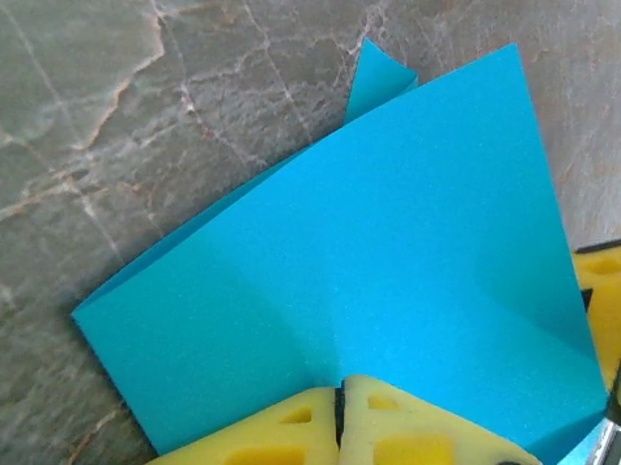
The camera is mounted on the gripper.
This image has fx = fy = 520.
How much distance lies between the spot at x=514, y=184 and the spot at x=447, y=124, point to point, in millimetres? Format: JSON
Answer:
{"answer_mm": 22}
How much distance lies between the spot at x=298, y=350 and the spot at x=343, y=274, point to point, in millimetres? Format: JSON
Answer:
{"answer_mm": 15}
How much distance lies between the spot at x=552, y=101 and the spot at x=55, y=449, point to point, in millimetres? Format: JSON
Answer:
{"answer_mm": 186}
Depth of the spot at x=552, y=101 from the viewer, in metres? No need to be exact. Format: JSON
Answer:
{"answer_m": 0.18}
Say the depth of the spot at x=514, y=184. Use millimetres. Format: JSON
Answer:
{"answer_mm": 107}
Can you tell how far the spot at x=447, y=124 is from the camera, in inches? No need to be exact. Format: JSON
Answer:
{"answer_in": 4}
